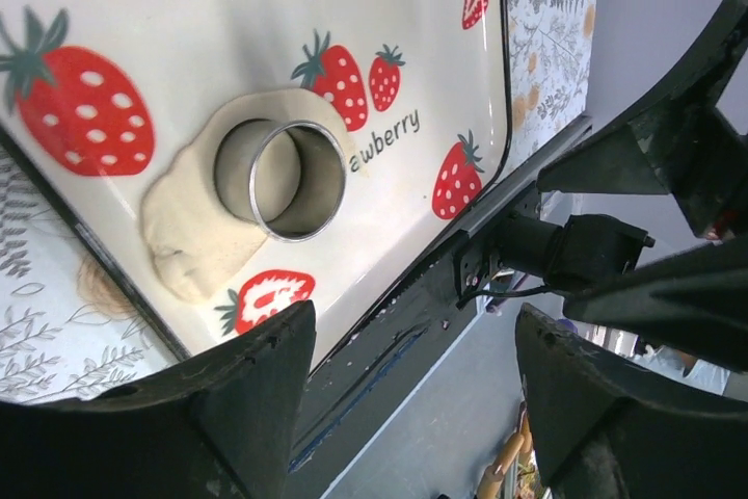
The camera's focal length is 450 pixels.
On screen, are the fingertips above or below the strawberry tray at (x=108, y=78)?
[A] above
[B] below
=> B
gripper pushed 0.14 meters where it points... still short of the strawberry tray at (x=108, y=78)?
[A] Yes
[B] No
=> B
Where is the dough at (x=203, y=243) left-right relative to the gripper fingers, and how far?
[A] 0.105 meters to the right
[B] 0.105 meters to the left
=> B
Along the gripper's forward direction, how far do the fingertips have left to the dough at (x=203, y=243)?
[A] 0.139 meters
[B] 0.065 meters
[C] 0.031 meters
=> B
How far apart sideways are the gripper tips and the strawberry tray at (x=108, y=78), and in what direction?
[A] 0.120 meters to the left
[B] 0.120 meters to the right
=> A
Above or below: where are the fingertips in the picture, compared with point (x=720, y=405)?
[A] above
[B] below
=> A
